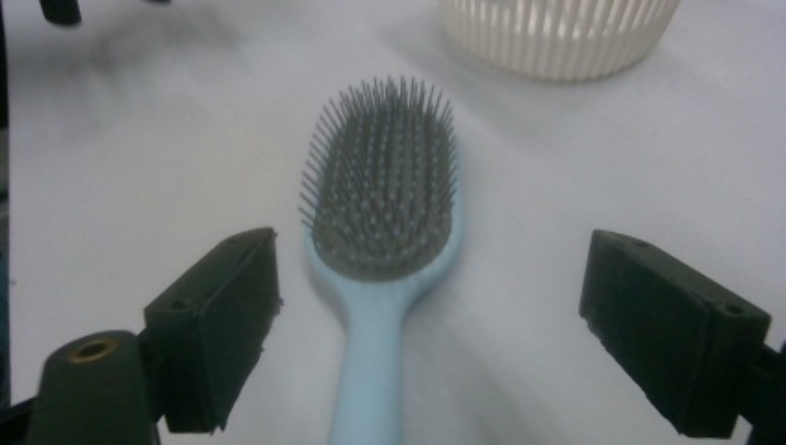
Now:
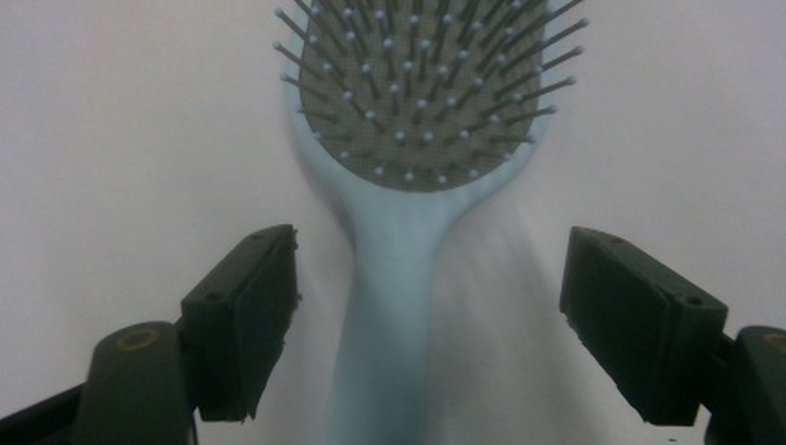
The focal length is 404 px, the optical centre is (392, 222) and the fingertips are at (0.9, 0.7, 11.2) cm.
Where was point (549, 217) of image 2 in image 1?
[486, 301]
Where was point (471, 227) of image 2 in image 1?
[430, 313]
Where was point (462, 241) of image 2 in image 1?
[425, 324]
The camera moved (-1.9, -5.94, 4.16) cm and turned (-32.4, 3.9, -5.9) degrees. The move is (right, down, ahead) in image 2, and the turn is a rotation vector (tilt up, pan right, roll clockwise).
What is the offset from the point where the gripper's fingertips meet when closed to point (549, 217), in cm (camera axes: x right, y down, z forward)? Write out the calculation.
In image 1: (486, 301)
Lens distortion: small
Without the rotation = (486, 301) rotated by (32.4, -3.9, 5.9) degrees = (464, 74)
Shift in y = 74 - 217 = -143 px
Pixels from centre = 74 - 222 = -148 px
Depth = (focal length * move down - pixels from centre * move ahead) / shift = (404 * (-5.94) - (-148) * 4.16) / (-143) = (-2399.76 - (-615.68)) / (-143) = -1784.08 / (-143) = 12.5 cm
Right of the camera = (x - centre x) * depth / focal length = (549 - 392) * 12.5 / 404 = 4.9 cm
Down from the camera = (y - centre y) * depth / focal length = (217 - 222) * 12.5 / 404 = -0.2 cm
Offset = (right, down, depth) - fingertips = (4.9, -0.2, 12.5) - (0.9, 0.7, 11.2) = (4.0, -0.9, 1.3) cm
Would closing now pinch that exact spot? maybe
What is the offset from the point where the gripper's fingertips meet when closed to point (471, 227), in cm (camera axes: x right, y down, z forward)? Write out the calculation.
In image 1: (430, 313)
Lens distortion: small
Without the rotation = (430, 313) rotated by (32.4, -3.9, 5.9) degrees = (405, 80)
Shift in y = 80 - 227 = -147 px
Pixels from centre = 80 - 222 = -142 px
Depth = (focal length * move down - pixels from centre * move ahead) / shift = (404 * (-5.94) - (-142) * 4.16) / (-147) = (-2399.76 - (-590.72)) / (-147) = -1809.04 / (-147) = 12.3 cm
Right of the camera = (x - centre x) * depth / focal length = (471 - 392) * 12.3 / 404 = 2.4 cm
Down from the camera = (y - centre y) * depth / focal length = (227 - 222) * 12.3 / 404 = 0.2 cm
Offset = (right, down, depth) - fingertips = (2.4, 0.2, 12.3) - (0.9, 0.7, 11.2) = (1.5, -0.5, 1.1) cm
Would closing now pinch that exact spot? maybe
